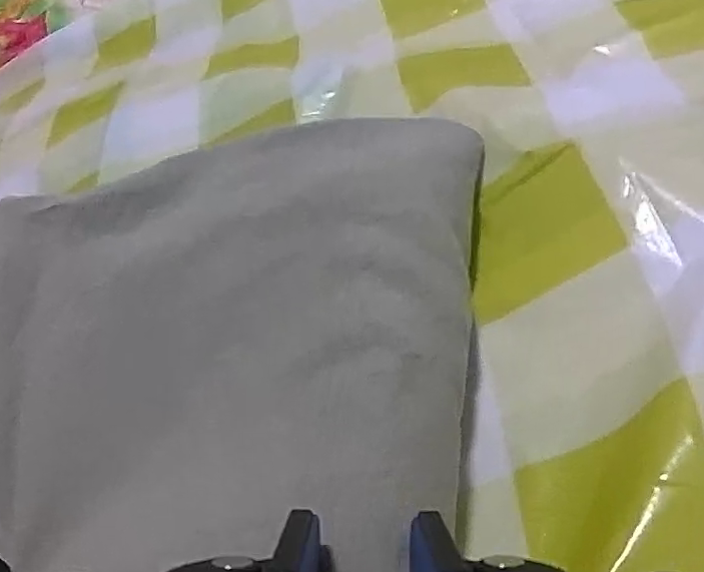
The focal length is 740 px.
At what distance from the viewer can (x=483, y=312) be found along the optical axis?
233 mm

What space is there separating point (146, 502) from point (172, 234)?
0.335 feet

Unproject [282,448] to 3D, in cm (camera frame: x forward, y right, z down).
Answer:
(20.6, -1.9, 4.5)

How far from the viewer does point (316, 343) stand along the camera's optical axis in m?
0.22

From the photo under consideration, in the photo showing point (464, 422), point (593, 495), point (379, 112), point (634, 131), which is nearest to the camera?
point (593, 495)

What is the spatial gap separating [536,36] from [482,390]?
0.665 ft

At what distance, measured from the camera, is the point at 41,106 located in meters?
0.50

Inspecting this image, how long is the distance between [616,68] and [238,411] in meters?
0.21

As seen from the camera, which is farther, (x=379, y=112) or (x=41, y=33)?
(x=41, y=33)

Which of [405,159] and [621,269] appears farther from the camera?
[405,159]

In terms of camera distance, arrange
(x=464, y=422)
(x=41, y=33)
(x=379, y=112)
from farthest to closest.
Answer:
1. (x=41, y=33)
2. (x=379, y=112)
3. (x=464, y=422)

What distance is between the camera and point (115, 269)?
0.879ft

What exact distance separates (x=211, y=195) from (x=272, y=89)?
0.409 feet

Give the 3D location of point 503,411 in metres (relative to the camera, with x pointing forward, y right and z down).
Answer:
(0.206, 0.043, 0.035)

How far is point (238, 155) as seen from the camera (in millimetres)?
291

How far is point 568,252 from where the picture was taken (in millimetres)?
232

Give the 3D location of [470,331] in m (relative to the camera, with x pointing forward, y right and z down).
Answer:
(0.228, 0.036, 0.014)

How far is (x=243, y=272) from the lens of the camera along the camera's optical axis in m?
0.25

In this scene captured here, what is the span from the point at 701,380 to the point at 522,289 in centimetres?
6.9

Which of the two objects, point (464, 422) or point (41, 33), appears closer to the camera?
point (464, 422)

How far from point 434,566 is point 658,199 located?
0.17 metres

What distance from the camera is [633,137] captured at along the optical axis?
0.832 feet

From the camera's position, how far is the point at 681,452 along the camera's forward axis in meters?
0.17
